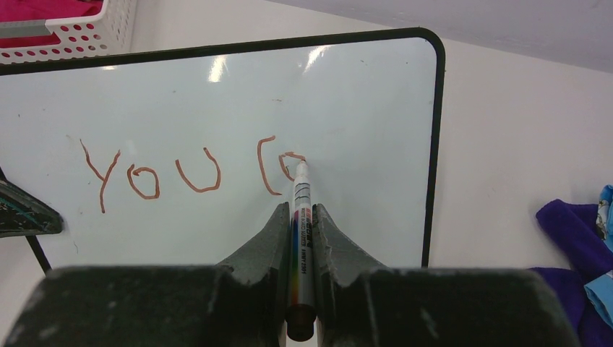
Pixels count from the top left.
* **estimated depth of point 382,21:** 52.2 centimeters
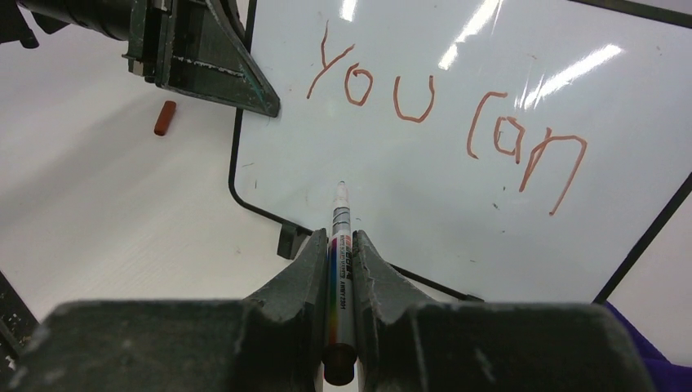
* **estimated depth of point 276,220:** 30.9 centimeters
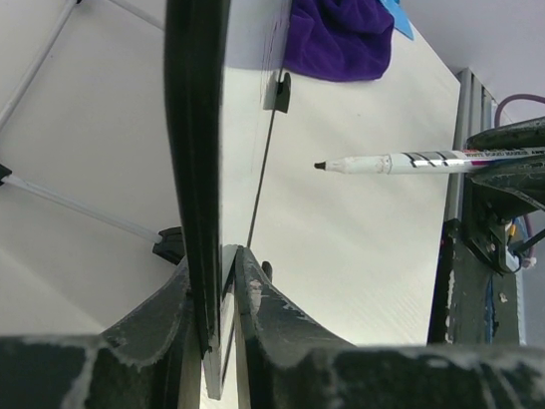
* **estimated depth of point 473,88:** 73.1 centimeters
